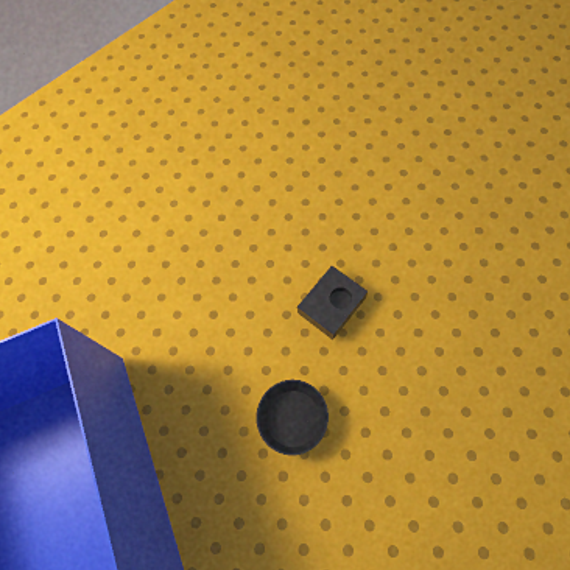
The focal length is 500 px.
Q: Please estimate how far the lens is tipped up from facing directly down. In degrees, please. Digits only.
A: 21
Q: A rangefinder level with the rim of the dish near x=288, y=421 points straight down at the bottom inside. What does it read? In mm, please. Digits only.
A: 19
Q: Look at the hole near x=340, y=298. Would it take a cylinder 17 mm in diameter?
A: yes
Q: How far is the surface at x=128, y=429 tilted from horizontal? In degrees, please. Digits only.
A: 90
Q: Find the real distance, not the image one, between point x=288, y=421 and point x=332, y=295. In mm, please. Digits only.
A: 137
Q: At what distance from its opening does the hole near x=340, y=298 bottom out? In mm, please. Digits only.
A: 11
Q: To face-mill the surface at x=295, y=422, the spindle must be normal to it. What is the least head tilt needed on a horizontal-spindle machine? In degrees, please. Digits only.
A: 90
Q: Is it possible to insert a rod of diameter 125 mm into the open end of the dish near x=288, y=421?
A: no
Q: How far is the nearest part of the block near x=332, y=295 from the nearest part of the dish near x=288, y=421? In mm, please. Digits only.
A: 55
